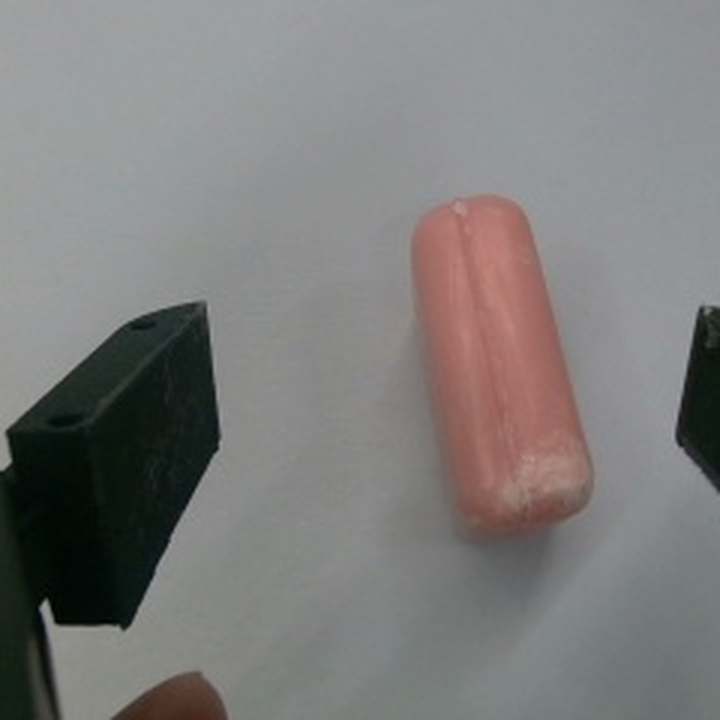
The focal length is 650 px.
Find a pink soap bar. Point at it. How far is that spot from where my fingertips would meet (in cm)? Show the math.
Where the fingertips would meet: at (437, 332), depth ≈ 10.8 cm
Pink soap bar: at (520, 469), depth ≈ 13.2 cm
Ahead = object depth − fingertip depth = 13.2 − 10.8 = 2.4 cm
Right of the fingertips ≈ 1.8 cm
Down from the fingertips ≈ 2.7 cm
Distance = √(ahead² + right² + down²) = √(2.4² + 1.8² + 2.7²) = 4.0 cm
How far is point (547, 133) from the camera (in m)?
0.223
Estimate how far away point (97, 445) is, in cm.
7.3
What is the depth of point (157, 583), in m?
0.179
